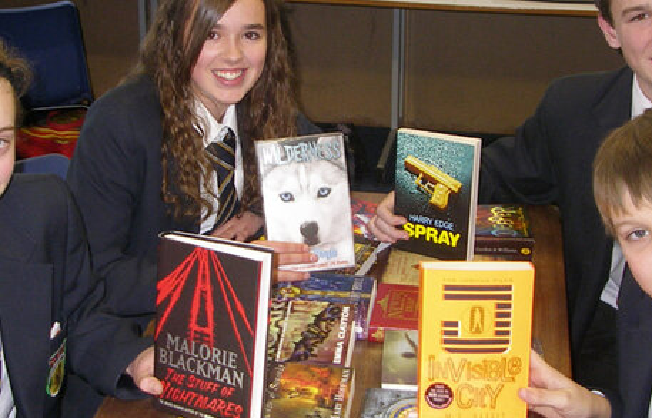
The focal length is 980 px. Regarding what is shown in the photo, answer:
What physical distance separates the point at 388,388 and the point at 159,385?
334 millimetres

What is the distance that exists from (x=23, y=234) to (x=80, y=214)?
16 cm

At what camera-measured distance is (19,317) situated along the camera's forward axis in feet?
5.14

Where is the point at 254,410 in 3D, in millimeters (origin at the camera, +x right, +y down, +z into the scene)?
(-94, 265, 1308)

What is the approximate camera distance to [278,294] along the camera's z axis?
169cm

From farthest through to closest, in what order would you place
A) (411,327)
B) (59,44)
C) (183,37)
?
(59,44) > (183,37) > (411,327)

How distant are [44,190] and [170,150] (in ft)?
1.10

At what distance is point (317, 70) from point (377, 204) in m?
2.71

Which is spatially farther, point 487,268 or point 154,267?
point 154,267

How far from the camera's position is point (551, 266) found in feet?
6.14

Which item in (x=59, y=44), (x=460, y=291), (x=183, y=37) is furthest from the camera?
(x=59, y=44)

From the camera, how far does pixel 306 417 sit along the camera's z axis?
1.36 metres

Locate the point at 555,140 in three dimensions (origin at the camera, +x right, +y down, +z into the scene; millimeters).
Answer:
(496, -149, 2135)

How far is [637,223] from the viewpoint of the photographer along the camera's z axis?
1.39 meters

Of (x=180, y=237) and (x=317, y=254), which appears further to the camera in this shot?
(x=317, y=254)

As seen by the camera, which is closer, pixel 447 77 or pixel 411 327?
pixel 411 327

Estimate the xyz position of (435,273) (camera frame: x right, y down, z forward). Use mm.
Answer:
(143, 83, 1291)

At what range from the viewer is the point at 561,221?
2124 millimetres

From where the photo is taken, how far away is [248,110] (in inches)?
83.6

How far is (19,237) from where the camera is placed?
1.60 meters

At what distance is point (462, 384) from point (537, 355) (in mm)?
157

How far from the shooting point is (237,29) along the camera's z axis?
1946mm

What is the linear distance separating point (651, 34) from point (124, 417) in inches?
49.6
